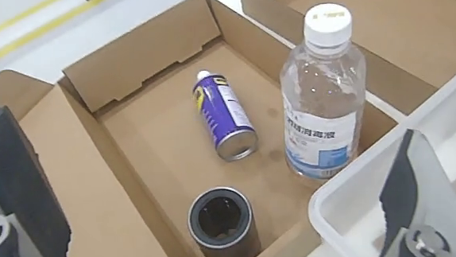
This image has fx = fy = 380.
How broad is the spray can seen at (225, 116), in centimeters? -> About 4 cm
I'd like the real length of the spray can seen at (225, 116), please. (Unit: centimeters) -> About 10 cm
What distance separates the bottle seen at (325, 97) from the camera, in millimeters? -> About 269 mm
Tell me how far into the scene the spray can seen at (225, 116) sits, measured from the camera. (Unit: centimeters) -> About 38 cm
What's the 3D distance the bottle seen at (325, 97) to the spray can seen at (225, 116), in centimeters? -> About 13 cm
